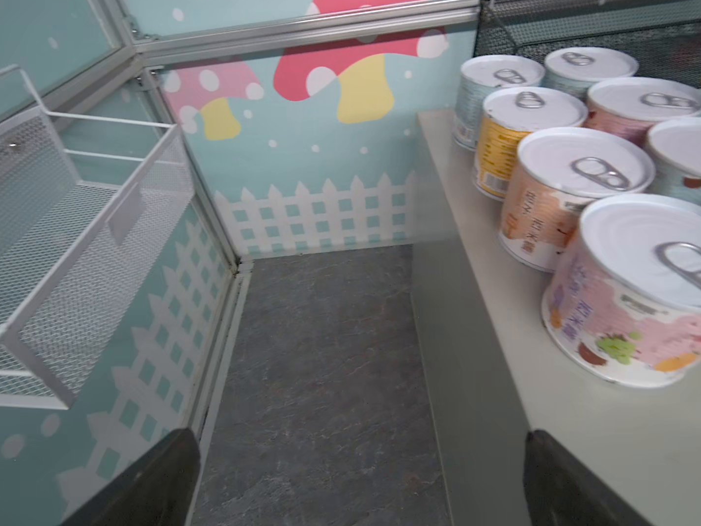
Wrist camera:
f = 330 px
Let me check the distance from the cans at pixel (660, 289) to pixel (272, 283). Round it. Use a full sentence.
The straight-line distance between the cans at pixel (660, 289) and pixel (272, 283) is 67 cm.
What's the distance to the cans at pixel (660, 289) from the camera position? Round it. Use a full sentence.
The distance between the lens and the cans at pixel (660, 289) is 14 cm.
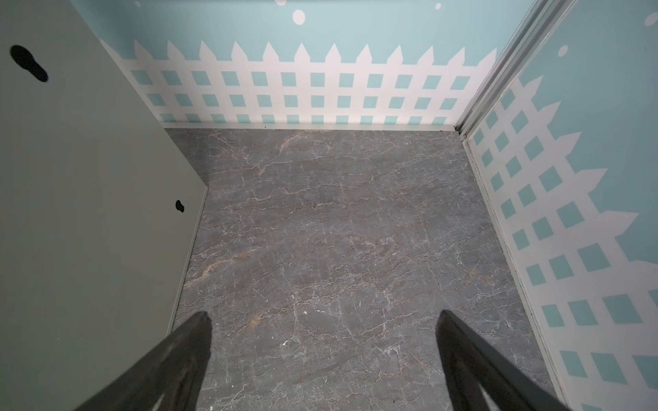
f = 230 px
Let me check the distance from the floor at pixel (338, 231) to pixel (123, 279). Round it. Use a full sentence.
The straight-line distance between the floor at pixel (338, 231) and pixel (123, 279) is 30 cm.
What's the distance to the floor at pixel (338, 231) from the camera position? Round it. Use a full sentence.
The distance between the lens and the floor at pixel (338, 231) is 42 cm.
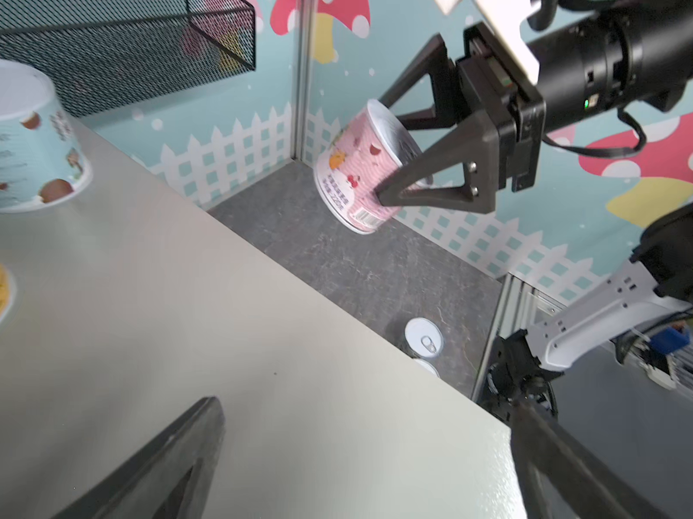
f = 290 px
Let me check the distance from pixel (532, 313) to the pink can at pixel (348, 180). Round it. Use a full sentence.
The straight-line distance between pixel (532, 313) and the pink can at pixel (348, 180) is 70 cm.
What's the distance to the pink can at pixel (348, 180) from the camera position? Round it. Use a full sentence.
The distance between the lens and the pink can at pixel (348, 180) is 21 cm.
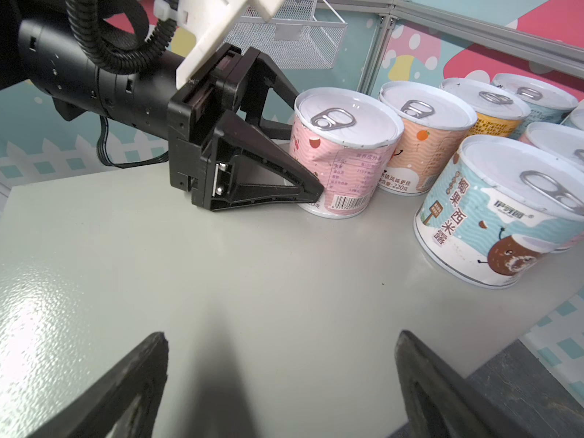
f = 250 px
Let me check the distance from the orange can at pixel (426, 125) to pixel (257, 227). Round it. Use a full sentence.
The straight-line distance between the orange can at pixel (426, 125) and pixel (257, 227) is 14 cm.
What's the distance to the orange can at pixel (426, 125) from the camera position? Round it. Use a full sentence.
The distance between the lens and the orange can at pixel (426, 125) is 18 cm.
